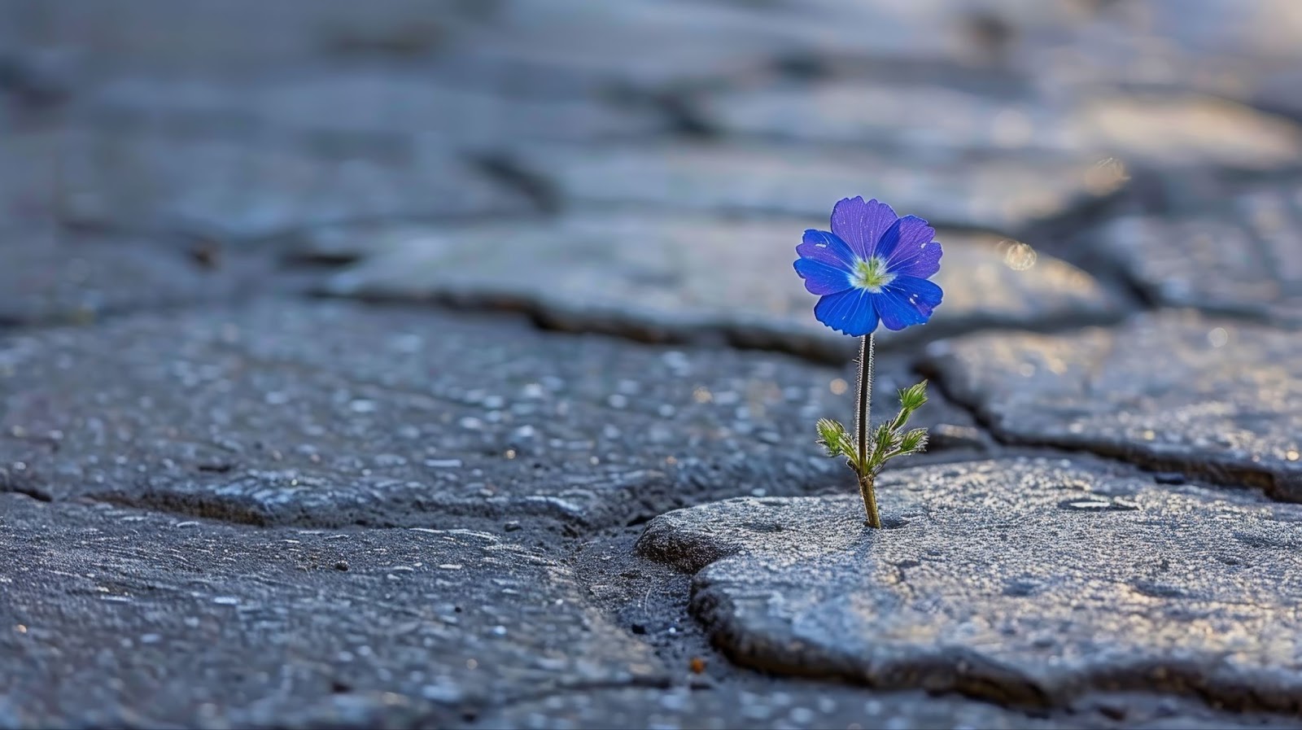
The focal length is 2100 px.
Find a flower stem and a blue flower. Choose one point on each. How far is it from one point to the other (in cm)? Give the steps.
Flower stem: at (865, 428), depth ≈ 36.9 cm
Blue flower: at (870, 268), depth ≈ 36.3 cm
Offset across the image ≈ 2.8 cm
Depth offset = 36.9 - 36.3 = 0.6 cm
Distance = √(offset across the image² + depth offset²) = √(2.8² + 0.6²) = 2.9 cm
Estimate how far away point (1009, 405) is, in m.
0.45
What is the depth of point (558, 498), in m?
0.40
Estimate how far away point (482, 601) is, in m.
0.35
